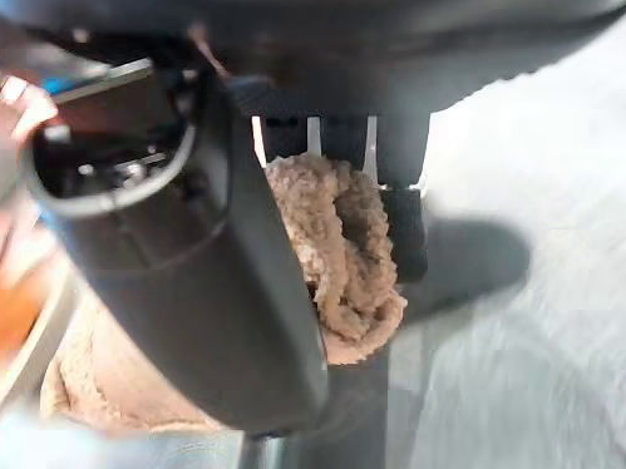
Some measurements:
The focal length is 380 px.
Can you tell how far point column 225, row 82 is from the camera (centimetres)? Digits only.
6.5
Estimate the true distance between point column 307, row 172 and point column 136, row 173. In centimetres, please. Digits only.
5.1
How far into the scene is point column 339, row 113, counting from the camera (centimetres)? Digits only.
7.6
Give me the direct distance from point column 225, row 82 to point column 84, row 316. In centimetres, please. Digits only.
11.4
